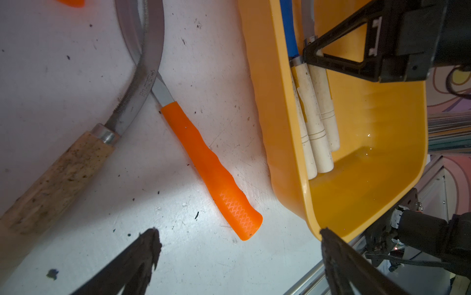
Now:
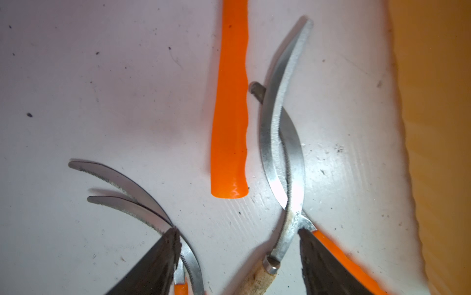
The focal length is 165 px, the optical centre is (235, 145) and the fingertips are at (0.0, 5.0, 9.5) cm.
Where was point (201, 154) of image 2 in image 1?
out of view
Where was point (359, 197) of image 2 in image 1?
[216, 81]
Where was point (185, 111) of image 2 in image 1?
out of view
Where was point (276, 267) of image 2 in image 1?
[114, 137]
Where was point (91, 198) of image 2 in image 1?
out of view
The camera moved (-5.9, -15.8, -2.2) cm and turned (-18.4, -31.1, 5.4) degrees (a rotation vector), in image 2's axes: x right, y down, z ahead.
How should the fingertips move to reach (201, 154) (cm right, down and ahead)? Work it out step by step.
Match in image 1: out of view, so can't triangulate
Depth ≈ 14.8 cm
Right of the camera = (x − centre x) × depth ÷ focal length = (201 − 235) × 14.8 ÷ 165 = -3.0 cm
Down from the camera = (y − centre y) × depth ÷ focal length = (154 − 145) × 14.8 ÷ 165 = 0.8 cm
Offset = (right, down, depth) − fingertips = (-3.0, 0.8, 14.8) − (0.0, 5.0, 9.5) = (-3.0, -4.2, 5.3) cm
Between the fingers? no
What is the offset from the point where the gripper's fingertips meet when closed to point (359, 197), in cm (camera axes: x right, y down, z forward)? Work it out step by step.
Match in image 1: (216, 81)
Lens distortion: small
Without the rotation = (216, 81) rotated by (18.4, 31.1, -5.4) degrees = (306, -5)
Disparity in y = -5 − 197 = -202 px
Pixels from centre = -5 − 145 = -150 px
Depth = (focal length × move down − pixels from centre × move ahead) ÷ disparity = (165 × (-15.8) − (-150) × (-2.2)) ÷ (-202) = (-2607 − 330) ÷ (-202) = -2937 ÷ (-202) = 14.5 cm
Right of the camera ≈ 10.9 cm
Down from the camera ≈ 4.4 cm
Offset = (right, down, depth) − fingertips = (10.9, 4.4, 14.5) − (0.0, 5.0, 9.5) = (10.9, -0.6, 5.0) cm
Between the fingers? no
